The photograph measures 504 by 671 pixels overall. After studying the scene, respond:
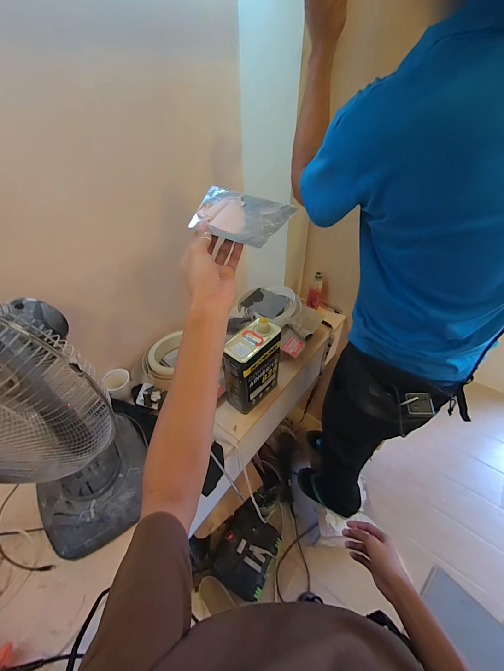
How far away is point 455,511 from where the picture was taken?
134.3cm

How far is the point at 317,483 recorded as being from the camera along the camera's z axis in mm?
1215

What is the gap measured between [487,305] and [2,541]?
1.08 m

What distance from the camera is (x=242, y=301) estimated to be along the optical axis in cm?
100.5

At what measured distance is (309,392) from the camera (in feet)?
4.62

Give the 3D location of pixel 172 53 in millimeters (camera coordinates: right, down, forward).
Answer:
(-186, -659, 652)

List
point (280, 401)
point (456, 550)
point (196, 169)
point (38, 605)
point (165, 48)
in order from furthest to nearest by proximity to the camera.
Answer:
point (456, 550) → point (280, 401) → point (196, 169) → point (165, 48) → point (38, 605)

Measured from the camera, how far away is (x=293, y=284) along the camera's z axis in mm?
1188

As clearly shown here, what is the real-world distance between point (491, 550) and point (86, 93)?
2141 millimetres

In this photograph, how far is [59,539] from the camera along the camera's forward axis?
23.94 inches

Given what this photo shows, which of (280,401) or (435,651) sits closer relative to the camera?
(435,651)

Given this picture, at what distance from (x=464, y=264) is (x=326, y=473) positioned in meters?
0.99

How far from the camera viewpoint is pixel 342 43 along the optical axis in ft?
2.22

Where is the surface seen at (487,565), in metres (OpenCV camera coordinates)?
(1.011, 0.988, 1.198)

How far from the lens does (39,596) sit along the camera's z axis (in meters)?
0.56

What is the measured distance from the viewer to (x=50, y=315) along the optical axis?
502 mm

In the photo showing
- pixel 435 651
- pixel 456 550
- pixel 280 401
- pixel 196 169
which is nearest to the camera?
pixel 435 651

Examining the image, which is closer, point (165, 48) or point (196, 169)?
point (165, 48)

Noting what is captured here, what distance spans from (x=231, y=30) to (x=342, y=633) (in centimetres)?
121.4

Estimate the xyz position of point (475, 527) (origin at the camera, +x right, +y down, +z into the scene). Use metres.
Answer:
(1.039, 0.893, 1.299)

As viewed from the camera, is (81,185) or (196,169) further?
(196,169)

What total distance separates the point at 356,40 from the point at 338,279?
0.68 m

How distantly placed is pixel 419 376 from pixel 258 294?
591 millimetres
